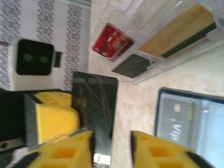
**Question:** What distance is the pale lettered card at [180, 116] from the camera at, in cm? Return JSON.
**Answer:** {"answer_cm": 19}

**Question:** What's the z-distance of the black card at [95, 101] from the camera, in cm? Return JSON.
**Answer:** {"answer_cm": 10}

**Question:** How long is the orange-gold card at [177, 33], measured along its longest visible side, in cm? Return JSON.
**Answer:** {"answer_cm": 9}

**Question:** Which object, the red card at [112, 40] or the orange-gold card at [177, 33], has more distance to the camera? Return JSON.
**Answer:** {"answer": "red card"}

